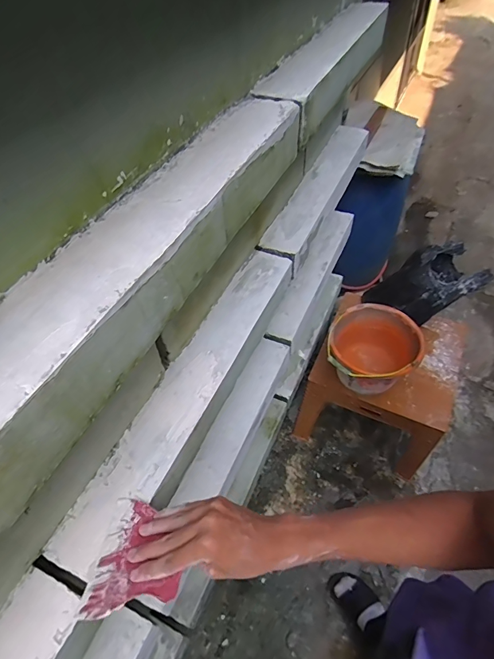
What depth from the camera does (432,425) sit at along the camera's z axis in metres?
1.165

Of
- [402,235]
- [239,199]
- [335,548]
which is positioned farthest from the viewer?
[402,235]

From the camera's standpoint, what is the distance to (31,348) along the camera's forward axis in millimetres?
277

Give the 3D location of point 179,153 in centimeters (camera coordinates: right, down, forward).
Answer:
(-8.1, -21.0, 45.5)

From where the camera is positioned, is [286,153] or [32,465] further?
[286,153]

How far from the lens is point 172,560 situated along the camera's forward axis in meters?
0.380

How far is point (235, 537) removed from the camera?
38.9 cm

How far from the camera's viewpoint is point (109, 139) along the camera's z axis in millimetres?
369

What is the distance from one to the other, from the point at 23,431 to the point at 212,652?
131.1cm

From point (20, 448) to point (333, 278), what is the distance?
1.334 m

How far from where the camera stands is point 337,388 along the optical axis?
1.271m

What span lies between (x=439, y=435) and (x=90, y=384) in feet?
3.790

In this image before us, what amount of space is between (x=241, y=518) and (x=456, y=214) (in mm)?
2705

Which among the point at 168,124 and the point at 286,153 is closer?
the point at 168,124

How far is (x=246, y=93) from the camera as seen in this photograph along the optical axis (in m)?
0.555

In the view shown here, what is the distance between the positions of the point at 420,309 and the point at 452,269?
16.6cm

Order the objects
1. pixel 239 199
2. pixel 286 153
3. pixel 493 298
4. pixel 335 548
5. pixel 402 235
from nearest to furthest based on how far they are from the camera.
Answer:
pixel 335 548
pixel 239 199
pixel 286 153
pixel 493 298
pixel 402 235

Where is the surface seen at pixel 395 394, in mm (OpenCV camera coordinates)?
(484, 213, 1248)

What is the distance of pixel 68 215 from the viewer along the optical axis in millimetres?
342

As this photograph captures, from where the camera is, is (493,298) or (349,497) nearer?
(349,497)

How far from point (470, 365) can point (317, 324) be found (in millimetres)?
906

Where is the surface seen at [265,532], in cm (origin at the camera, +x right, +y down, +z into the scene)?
(2.0, 21.6, 40.7)

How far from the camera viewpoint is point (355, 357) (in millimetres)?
1296
